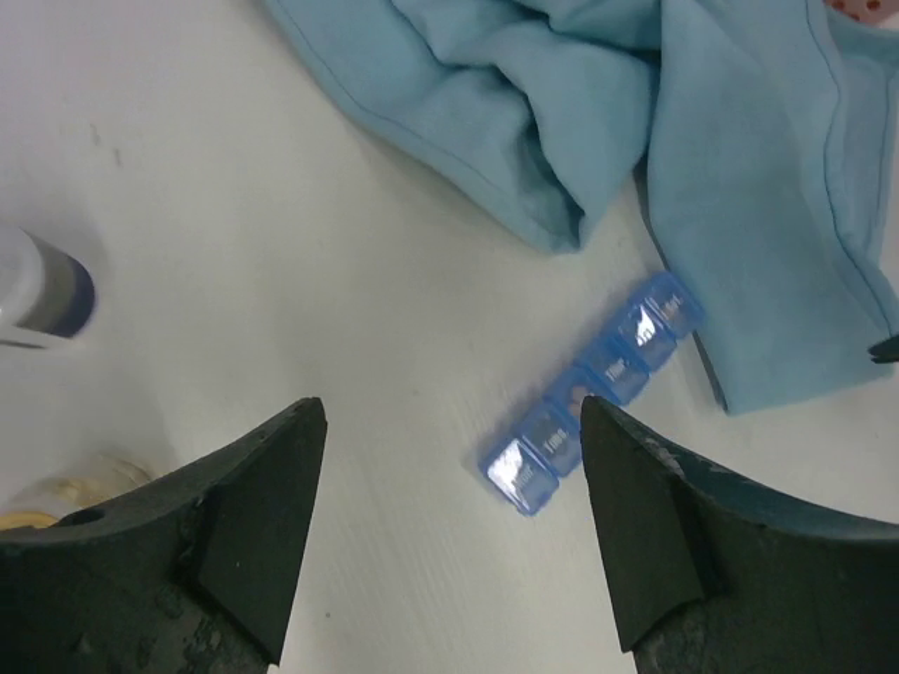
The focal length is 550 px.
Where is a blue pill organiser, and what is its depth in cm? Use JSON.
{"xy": [526, 466], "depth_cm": 30.4}
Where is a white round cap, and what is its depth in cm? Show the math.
Position in the image: (23, 273)
Endpoints: (23, 232), (23, 318)
Span in pixels = 318 − 232 = 86 px
Real span ≈ 3.4 cm
Distance from the camera = focal length × real span ÷ span in pixels = 550 × 3.4 ÷ 86 = 21.7 cm
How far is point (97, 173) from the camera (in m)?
0.282
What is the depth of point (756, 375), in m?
0.346
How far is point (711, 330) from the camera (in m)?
0.350
